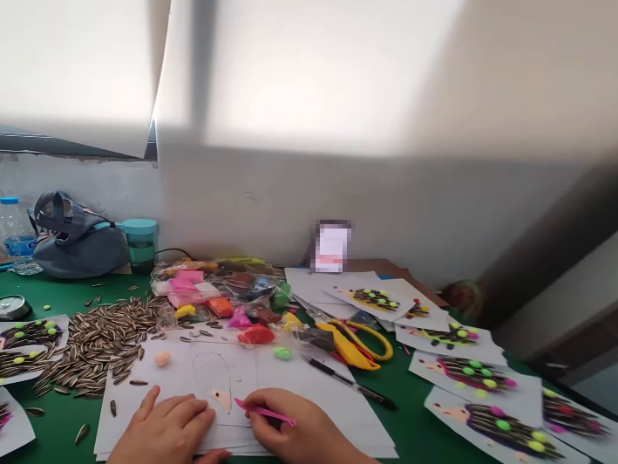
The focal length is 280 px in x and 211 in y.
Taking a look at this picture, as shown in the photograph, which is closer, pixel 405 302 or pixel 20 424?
pixel 20 424

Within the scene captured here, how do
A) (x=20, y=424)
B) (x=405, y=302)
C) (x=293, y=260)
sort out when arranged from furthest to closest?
(x=293, y=260)
(x=405, y=302)
(x=20, y=424)

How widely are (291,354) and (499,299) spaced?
769mm

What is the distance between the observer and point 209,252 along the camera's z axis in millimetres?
677

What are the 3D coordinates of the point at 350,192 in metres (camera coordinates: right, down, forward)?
(0.083, -0.116, 0.724)

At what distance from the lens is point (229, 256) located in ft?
2.30

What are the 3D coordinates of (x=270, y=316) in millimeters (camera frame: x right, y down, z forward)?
(-64, 203, 491)

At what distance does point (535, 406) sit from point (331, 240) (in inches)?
18.29

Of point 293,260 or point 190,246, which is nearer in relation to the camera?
point 190,246

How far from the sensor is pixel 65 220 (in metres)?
0.47

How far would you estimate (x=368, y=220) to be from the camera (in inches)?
31.06

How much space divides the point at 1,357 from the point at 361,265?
79.1cm

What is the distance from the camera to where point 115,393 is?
28.0cm

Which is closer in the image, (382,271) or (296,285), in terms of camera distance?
(296,285)

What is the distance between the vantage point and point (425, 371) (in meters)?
0.50

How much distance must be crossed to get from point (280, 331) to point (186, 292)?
193mm

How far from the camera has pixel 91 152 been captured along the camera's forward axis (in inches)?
18.73

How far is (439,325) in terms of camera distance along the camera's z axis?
2.003 feet

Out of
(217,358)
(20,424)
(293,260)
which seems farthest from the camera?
(293,260)

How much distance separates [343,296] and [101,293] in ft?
1.69

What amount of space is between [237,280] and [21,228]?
1.631ft

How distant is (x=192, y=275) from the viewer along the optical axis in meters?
0.58

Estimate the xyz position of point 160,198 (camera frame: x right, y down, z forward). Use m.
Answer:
(-0.327, -0.105, 0.580)
